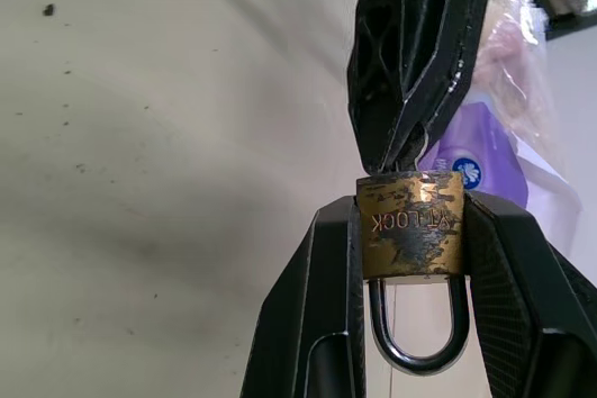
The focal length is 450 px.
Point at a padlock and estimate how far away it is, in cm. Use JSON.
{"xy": [413, 220], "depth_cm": 9.1}
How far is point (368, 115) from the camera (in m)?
0.105
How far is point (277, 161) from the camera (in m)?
0.228
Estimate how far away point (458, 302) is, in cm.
9.4
